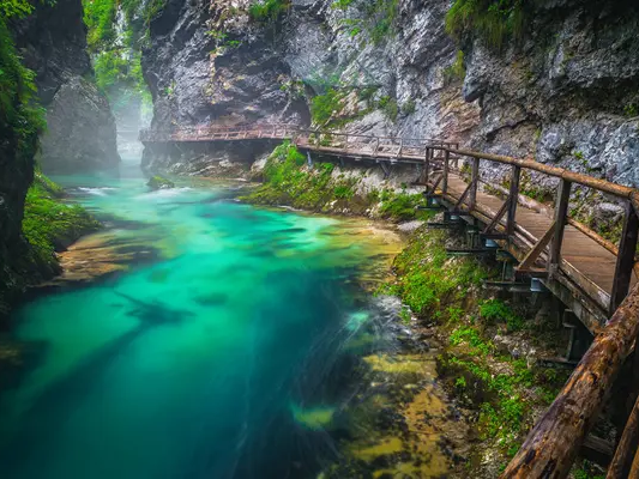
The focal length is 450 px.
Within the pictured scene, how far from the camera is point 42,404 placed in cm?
702

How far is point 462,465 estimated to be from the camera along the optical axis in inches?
200

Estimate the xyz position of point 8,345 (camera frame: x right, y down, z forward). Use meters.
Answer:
(-5.81, 1.99, 8.51)

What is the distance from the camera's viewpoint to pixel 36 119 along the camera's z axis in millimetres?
11459

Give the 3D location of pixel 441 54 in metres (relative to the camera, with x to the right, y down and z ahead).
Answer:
(5.63, -8.50, 20.37)

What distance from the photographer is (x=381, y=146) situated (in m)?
22.1

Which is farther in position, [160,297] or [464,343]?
[160,297]

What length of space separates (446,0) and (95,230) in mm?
18132

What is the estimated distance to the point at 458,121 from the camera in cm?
1930

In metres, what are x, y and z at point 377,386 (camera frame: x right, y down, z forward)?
(0.89, 2.25, 6.82)

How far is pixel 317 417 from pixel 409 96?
19.2 meters

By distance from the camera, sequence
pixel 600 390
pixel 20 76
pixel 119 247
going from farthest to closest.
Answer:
pixel 119 247 > pixel 20 76 > pixel 600 390

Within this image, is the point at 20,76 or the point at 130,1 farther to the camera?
the point at 130,1

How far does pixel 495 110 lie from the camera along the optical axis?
1242 centimetres

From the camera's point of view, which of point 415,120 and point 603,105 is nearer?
point 603,105

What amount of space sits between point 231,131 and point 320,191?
708 inches

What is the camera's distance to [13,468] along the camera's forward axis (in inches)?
228

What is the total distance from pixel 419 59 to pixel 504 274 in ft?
56.4

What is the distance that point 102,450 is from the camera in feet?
19.9

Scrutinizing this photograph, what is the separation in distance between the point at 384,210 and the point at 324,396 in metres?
12.4

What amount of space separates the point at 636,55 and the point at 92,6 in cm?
5913

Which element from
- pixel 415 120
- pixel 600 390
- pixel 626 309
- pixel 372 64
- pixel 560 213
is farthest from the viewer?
pixel 372 64

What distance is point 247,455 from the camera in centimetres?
596
